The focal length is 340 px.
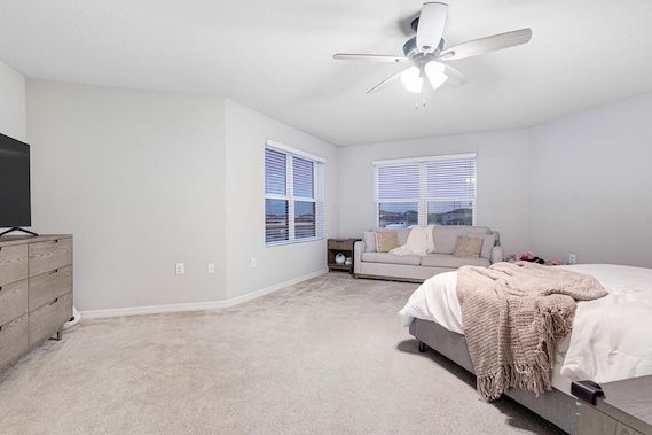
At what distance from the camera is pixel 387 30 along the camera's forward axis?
242 cm

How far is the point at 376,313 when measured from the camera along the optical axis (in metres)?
3.54

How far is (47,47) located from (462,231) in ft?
17.8

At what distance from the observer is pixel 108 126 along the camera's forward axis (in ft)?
11.2

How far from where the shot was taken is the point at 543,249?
5.06 m

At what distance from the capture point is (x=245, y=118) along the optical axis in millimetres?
4128

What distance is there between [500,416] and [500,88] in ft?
10.4

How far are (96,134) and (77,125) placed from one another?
0.18m

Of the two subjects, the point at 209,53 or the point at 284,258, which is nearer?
the point at 209,53

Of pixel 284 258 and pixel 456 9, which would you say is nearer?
pixel 456 9

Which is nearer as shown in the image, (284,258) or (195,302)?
(195,302)

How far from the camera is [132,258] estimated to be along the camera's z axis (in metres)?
3.47

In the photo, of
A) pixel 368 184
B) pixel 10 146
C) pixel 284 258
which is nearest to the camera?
pixel 10 146

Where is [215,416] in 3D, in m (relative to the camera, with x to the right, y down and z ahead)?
(-0.57, 1.02, 1.72)

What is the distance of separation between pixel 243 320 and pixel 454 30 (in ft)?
9.95

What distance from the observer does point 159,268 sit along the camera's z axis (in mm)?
3576

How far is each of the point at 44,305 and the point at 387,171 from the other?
17.3ft

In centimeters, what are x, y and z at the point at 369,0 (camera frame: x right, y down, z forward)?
(27, -133, 207)

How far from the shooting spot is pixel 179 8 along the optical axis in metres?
2.16

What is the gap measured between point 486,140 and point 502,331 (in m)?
4.58

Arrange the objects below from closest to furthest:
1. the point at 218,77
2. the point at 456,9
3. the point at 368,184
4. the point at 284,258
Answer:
the point at 456,9
the point at 218,77
the point at 284,258
the point at 368,184

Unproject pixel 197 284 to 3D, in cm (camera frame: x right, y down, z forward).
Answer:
(-144, 74, 372)

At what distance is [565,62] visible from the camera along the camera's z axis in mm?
2971
